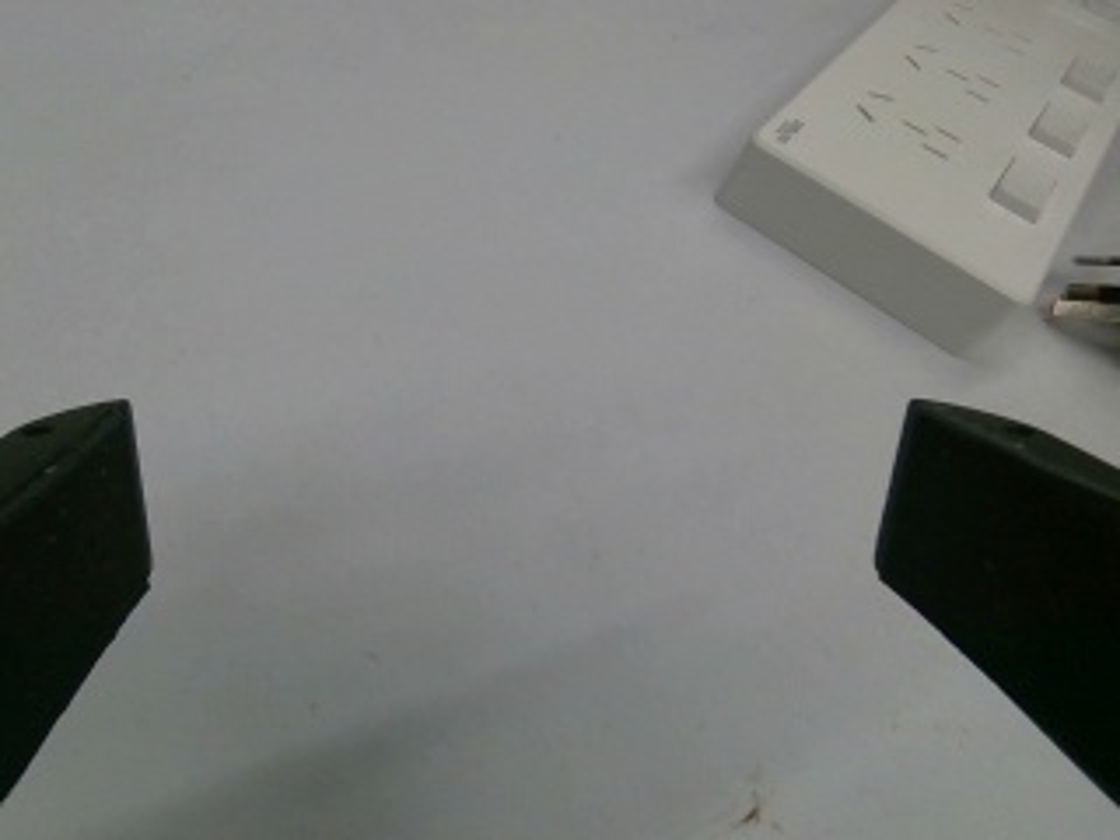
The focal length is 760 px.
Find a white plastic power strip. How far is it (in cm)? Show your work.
Location: (911, 176)
Edge pixels: (844, 52), (1080, 203)
Apparent size = √((1080 − 844)² + (203 − 52)²) = 280 px
Real size ≈ 8.3 cm
Distance from the camera = focal length × real size / apparent size = 760 × 8.3 / 280 = 22.5 cm
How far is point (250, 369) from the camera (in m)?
0.17
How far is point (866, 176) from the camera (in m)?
0.21
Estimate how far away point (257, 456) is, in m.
0.16
